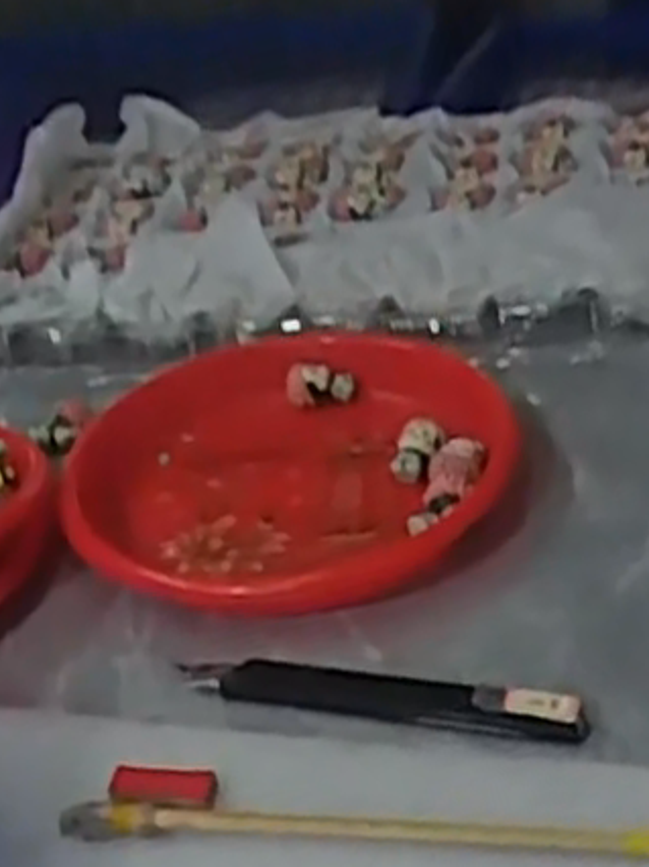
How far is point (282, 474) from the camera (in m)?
0.558
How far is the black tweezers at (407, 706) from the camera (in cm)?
46.2
